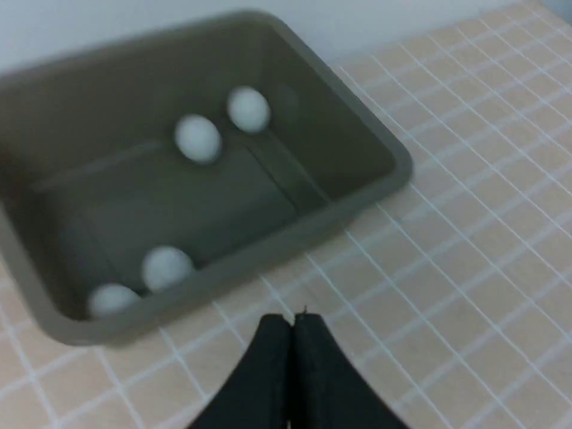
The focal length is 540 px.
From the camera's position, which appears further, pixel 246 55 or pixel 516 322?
pixel 246 55

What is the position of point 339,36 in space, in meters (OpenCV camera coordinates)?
(0.063, -0.208, 0.633)

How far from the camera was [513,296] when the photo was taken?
0.51 meters

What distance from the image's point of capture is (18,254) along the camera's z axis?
358 mm

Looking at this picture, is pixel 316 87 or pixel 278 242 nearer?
pixel 278 242

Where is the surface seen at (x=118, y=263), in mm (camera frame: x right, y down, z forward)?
(-148, 44, 476)

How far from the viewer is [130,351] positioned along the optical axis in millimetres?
426

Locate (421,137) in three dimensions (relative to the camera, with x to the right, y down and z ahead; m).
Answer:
(0.162, -0.092, 0.648)

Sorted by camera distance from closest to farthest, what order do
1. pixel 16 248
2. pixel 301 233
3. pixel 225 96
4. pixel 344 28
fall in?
1. pixel 16 248
2. pixel 301 233
3. pixel 225 96
4. pixel 344 28

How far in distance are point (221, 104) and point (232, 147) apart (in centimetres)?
4.9

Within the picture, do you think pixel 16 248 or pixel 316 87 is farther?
pixel 316 87

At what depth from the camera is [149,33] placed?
0.46m

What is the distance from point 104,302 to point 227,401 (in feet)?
1.19

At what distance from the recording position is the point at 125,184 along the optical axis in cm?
53.3

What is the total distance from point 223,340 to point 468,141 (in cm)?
39.5

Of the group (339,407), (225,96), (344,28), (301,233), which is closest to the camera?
(339,407)

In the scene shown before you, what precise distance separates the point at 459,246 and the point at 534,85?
0.35 metres

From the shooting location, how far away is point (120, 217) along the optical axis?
51.0cm

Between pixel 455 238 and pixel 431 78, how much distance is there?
28.0 centimetres

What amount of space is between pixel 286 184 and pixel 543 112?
38.0 centimetres

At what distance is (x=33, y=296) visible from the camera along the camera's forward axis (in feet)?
1.12

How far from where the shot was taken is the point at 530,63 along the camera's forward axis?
792 millimetres

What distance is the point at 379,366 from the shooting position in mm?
444
